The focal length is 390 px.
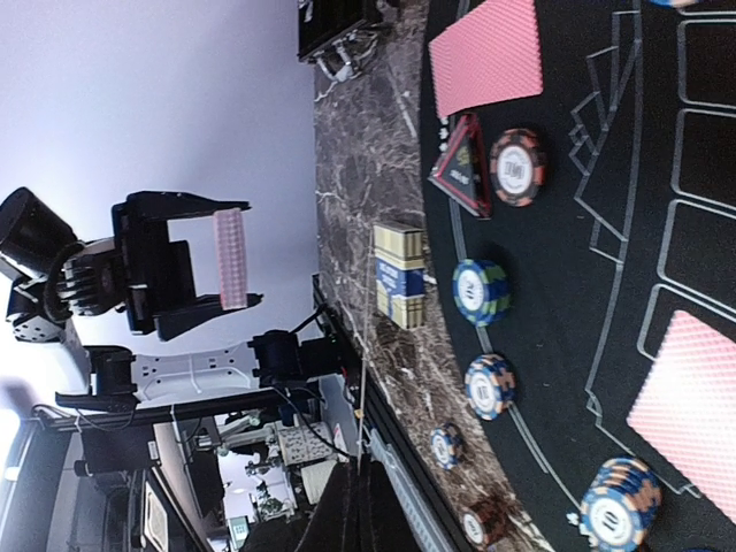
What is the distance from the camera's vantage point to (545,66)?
167mm

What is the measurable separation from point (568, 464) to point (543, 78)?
213 mm

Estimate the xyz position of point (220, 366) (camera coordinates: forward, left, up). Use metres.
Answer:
(0.547, 0.202, -0.132)

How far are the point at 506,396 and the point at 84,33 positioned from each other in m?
0.787

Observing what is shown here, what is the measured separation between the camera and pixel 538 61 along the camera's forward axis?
0.558 ft

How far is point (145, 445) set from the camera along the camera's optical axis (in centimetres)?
93.2

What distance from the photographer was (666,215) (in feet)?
0.402

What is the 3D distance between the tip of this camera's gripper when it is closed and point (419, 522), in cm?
41.1

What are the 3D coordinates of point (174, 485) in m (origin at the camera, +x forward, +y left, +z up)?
(4.485, 2.512, -2.868)

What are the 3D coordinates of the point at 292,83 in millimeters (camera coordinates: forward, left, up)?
(644, 116, 347)

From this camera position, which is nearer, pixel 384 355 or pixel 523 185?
pixel 523 185

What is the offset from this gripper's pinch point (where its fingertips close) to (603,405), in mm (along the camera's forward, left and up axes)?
(70, -123, -13)

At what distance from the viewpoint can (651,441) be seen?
0.134m

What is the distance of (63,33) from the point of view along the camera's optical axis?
0.457 m

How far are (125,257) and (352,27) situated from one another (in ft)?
0.933

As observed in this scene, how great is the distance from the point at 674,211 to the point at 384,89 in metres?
0.306

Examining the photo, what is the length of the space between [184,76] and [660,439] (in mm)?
749

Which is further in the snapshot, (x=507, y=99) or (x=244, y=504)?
(x=244, y=504)

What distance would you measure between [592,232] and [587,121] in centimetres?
5.3

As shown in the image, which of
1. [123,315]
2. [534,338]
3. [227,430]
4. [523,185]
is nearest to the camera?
[523,185]

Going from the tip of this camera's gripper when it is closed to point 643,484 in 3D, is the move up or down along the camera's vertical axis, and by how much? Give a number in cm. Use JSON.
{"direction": "down", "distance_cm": 4.3}

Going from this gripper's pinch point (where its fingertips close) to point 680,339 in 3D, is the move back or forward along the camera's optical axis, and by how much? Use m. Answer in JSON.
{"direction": "forward", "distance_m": 0.028}

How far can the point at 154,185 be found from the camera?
633 mm

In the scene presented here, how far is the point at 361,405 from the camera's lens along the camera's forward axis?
0.589 metres

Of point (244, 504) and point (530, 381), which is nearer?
point (530, 381)

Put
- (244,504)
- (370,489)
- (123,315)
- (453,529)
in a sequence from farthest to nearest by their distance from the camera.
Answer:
(244,504) > (123,315) > (453,529) > (370,489)

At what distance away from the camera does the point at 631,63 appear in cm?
12.0
